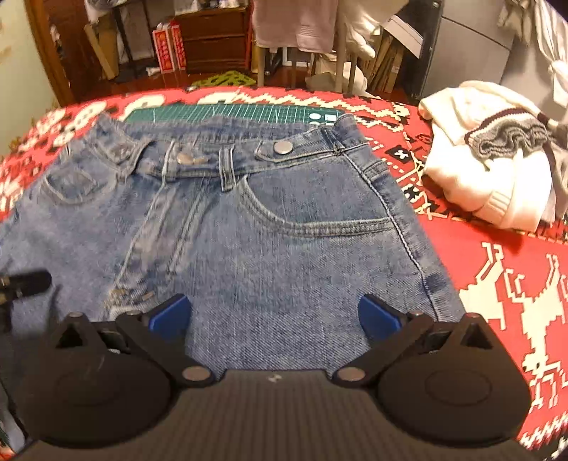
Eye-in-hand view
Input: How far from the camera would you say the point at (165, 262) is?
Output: Looks like 16.1 centimeters.
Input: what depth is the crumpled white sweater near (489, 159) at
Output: It's 16.6 centimeters away.
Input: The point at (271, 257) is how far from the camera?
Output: I'd estimate 16.3 centimeters.
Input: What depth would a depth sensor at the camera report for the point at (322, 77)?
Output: Approximately 124.8 centimeters.
